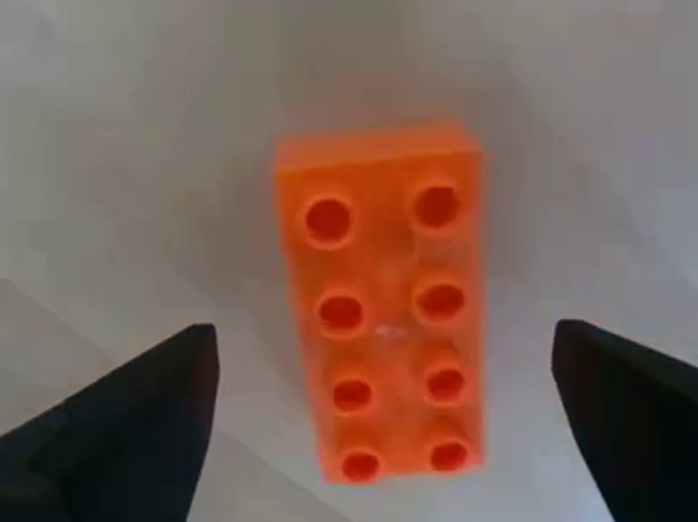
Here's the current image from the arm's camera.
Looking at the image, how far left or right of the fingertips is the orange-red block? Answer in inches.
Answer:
left: 0.1 inches
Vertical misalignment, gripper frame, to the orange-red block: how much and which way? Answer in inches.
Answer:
up: 0.5 inches
